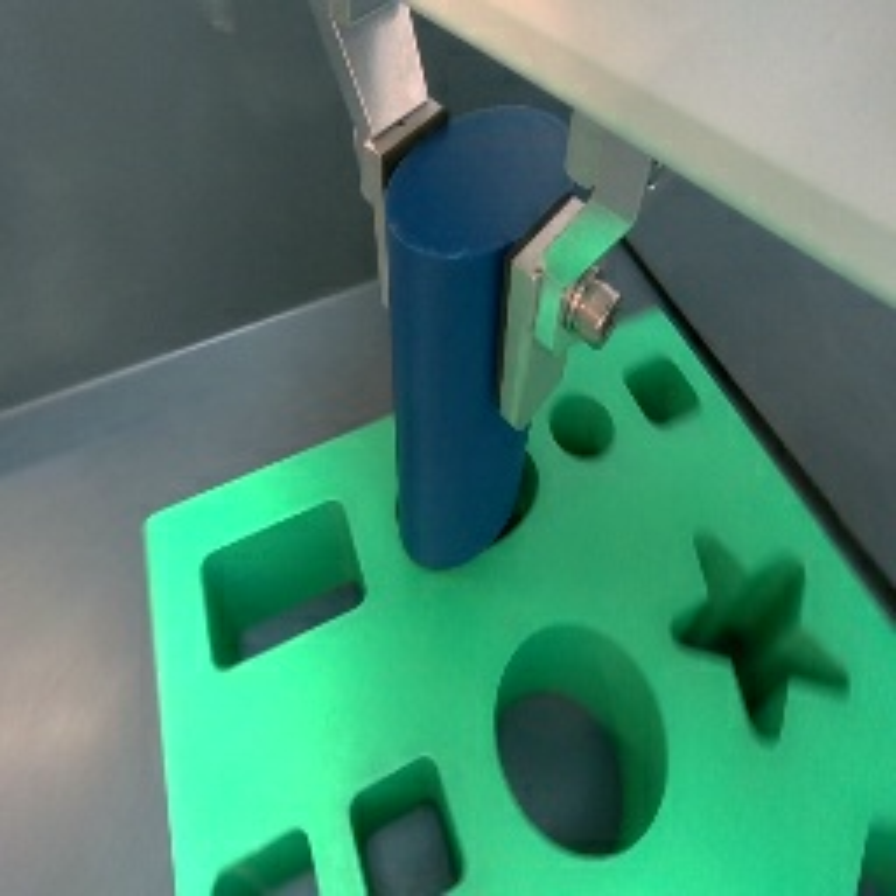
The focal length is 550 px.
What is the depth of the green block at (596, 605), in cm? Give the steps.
Real size ≈ 24.9 cm
Opposite edges: (152, 605), (873, 605)
Size in the image = 873 − 152 = 721 px
Depth = focal length × real size / size in the image = 550 × 24.9 / 721 = 19.0 cm
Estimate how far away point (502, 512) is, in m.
0.182
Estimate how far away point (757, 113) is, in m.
0.065
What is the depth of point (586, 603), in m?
0.188
